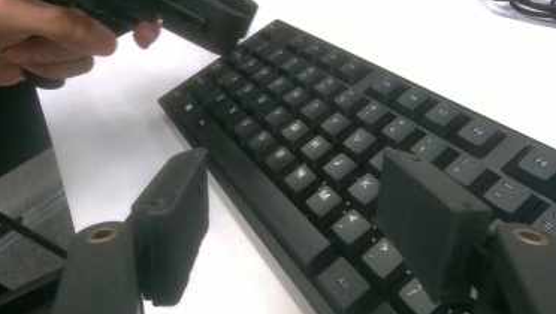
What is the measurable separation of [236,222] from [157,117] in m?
0.13

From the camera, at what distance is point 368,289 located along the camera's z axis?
13.3cm

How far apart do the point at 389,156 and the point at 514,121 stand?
0.14 meters

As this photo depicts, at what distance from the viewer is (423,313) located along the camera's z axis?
12.2 cm

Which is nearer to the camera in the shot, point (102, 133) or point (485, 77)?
point (485, 77)

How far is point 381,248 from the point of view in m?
0.14

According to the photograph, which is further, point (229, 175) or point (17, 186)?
point (17, 186)

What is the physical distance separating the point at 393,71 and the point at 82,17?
206 mm

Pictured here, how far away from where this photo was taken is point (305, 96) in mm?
210

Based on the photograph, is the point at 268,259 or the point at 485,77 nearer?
the point at 268,259

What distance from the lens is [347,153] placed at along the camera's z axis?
0.586 feet

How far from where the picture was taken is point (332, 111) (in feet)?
0.66

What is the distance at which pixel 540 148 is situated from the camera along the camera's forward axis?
14.9cm

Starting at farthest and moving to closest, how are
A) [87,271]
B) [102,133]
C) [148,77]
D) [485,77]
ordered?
[148,77] > [102,133] > [485,77] > [87,271]

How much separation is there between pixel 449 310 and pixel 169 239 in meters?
0.10

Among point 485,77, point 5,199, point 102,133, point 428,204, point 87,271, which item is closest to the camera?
point 87,271

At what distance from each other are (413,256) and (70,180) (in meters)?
0.26

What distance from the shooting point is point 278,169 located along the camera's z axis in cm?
18.1

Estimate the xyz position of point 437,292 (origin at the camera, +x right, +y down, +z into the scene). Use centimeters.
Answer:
(3.6, 3.1, 7.6)

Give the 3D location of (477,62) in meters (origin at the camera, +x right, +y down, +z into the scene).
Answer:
(0.135, -0.064, 0.223)

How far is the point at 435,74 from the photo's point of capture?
225 mm

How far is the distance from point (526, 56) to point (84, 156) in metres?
0.33

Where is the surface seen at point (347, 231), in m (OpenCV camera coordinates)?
(0.031, 0.033, 0.149)
